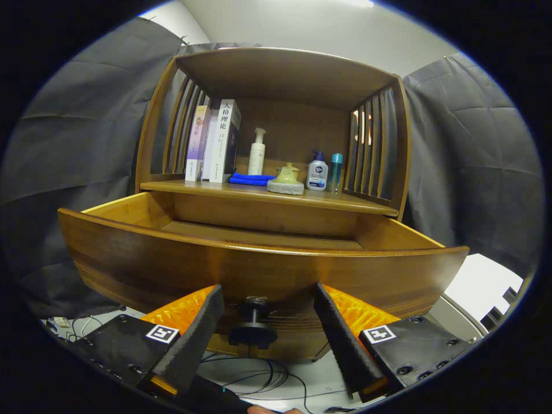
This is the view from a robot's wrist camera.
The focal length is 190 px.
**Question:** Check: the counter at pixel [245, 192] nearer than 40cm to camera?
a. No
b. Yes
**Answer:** b

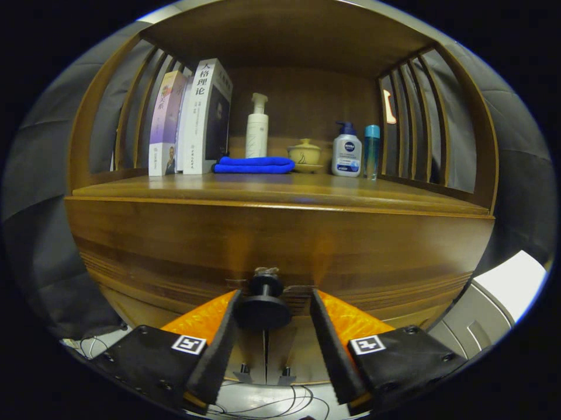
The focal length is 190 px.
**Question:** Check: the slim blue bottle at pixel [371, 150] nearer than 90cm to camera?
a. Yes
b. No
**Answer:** a

